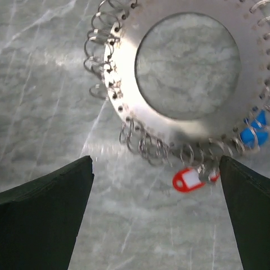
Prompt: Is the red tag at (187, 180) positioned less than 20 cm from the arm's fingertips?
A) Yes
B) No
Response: A

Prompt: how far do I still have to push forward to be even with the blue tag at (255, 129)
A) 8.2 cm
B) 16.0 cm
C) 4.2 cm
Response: C

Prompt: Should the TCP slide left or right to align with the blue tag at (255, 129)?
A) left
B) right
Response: B

